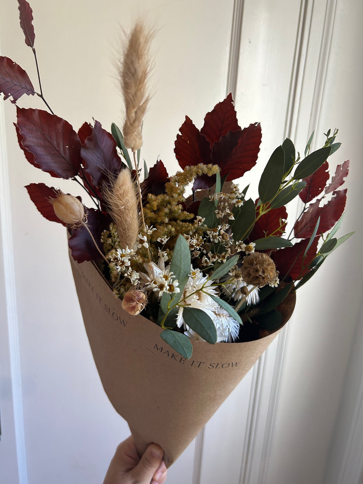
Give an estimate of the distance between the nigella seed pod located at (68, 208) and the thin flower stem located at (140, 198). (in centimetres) 7.7 centimetres.
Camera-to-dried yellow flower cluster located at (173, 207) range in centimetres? 48.7 centimetres.
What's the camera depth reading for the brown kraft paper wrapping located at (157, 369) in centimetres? 51.0 centimetres.
